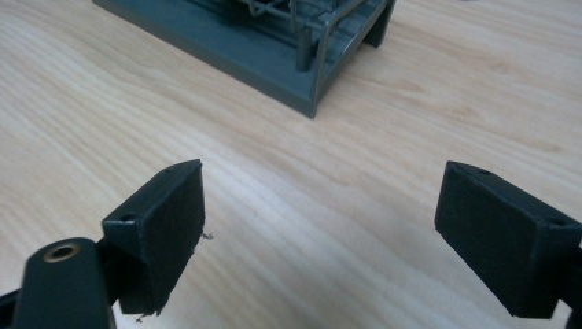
What's the camera depth reading for point (518, 267), in mm?
66
Need to know if point (331, 314) is further from the camera than point (496, 71).
No
Find the distance between point (331, 136) and the camera. Give it in mm.
173
What's the distance to point (562, 255) from the camera position, in mm?
62
